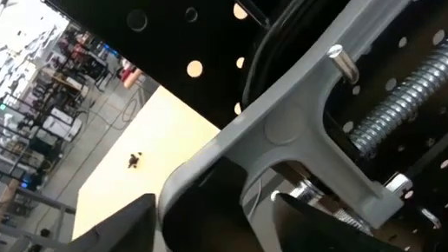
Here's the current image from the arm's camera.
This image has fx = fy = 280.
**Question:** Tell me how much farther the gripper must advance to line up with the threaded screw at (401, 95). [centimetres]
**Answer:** 0.8 centimetres

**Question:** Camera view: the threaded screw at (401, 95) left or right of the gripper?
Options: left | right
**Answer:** right

